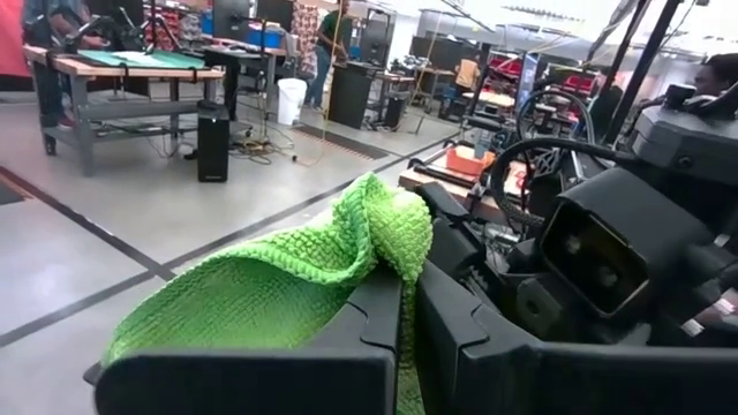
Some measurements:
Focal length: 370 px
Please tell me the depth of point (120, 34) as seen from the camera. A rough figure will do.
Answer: approximately 326cm
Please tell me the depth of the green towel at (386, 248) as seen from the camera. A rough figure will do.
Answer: approximately 9cm
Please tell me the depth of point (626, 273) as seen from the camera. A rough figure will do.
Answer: approximately 15cm
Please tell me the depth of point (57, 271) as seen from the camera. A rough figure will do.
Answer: approximately 191cm
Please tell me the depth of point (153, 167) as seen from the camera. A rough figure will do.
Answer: approximately 333cm
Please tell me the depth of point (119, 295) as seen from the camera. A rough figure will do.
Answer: approximately 184cm
